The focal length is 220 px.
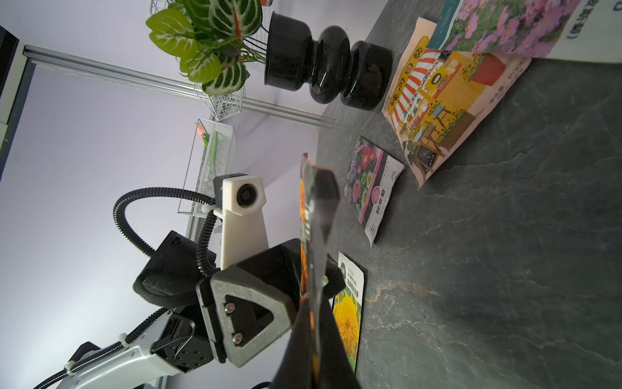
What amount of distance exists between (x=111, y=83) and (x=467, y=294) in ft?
3.461

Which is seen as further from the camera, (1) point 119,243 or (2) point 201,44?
(1) point 119,243

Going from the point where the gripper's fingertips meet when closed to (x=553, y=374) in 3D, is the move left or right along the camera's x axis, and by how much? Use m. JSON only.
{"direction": "right", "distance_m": 0.121}

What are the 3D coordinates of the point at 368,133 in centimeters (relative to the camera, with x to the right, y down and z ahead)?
(9.6, -8.8, 36.6)

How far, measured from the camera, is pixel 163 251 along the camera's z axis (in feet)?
0.691

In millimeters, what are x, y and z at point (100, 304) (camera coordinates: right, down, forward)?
(-640, 324, 658)

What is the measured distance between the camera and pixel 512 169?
0.140 metres

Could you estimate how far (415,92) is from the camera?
0.247m

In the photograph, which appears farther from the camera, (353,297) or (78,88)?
(78,88)

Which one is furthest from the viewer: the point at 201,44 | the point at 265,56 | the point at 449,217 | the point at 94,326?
the point at 94,326

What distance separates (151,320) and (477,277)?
1.122ft

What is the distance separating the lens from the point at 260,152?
81.0cm

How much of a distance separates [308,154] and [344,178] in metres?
0.381

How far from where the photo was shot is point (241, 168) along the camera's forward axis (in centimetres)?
80.3

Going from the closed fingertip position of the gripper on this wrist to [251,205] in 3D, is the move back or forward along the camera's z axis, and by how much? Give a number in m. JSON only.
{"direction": "forward", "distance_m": 0.083}

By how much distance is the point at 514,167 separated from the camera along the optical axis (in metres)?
0.139

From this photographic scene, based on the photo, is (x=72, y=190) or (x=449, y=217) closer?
(x=449, y=217)

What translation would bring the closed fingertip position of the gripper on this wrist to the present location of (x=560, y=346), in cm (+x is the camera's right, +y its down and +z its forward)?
(12.4, 2.3, 1.4)

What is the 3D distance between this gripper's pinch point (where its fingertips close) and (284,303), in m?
0.040

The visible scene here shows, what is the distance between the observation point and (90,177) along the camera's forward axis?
0.693m

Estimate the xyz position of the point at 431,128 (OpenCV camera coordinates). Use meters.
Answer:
(0.117, -0.056, 0.213)

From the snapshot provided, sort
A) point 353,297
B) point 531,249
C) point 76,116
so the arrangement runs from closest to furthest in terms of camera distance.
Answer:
point 531,249, point 353,297, point 76,116

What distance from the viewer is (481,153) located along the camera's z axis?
163 millimetres

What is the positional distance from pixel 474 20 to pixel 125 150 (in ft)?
3.017

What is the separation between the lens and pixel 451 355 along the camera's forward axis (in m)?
0.166

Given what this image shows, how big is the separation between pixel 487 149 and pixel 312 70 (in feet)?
0.807

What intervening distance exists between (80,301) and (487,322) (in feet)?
3.234
